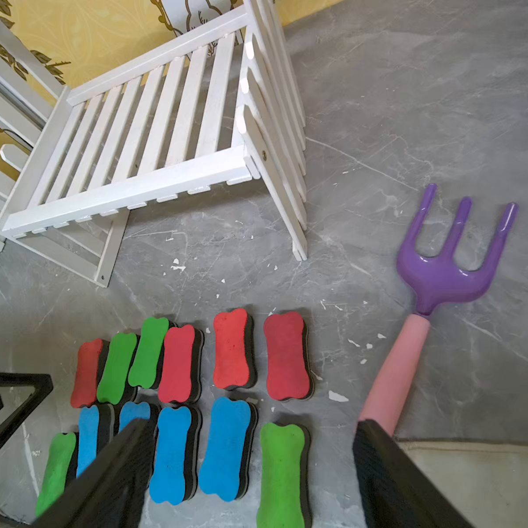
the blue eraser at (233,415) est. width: 3.6 cm
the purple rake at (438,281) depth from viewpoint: 24.8 cm
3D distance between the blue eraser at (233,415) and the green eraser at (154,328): 12.6 cm
